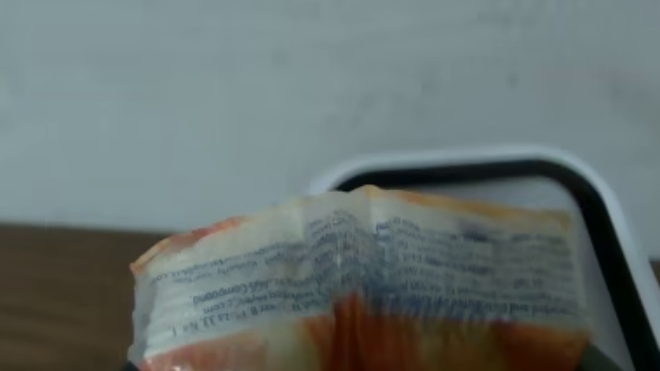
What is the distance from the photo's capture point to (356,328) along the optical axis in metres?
0.066

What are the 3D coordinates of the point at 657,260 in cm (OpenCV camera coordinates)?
(14.0, 3.2, 23.5)

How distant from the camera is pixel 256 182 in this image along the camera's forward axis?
234mm

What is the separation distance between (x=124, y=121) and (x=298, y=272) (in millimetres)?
176

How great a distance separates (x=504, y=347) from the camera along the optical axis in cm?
6.8

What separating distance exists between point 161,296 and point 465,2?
0.458 feet

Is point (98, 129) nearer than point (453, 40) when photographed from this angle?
No

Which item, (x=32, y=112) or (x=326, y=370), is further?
(x=32, y=112)

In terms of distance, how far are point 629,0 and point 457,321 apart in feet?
0.478

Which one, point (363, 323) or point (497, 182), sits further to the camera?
point (497, 182)

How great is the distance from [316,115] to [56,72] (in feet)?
0.320

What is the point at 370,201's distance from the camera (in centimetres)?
7.4

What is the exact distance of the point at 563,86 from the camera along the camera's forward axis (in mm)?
188

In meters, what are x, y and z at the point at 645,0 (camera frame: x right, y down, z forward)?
(0.097, -0.057, 0.165)

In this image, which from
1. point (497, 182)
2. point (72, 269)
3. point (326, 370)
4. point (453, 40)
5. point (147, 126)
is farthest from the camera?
point (72, 269)

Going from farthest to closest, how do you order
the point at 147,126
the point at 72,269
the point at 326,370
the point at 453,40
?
the point at 72,269 > the point at 147,126 > the point at 453,40 > the point at 326,370

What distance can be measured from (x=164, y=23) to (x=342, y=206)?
0.145 meters

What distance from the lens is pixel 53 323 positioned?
23.5cm

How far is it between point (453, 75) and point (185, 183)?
0.393 ft

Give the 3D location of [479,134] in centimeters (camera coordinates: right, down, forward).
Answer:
(5.5, -1.9, 20.5)

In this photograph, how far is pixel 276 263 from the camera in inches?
2.74

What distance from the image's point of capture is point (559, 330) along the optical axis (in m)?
0.069

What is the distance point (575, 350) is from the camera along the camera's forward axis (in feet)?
0.229
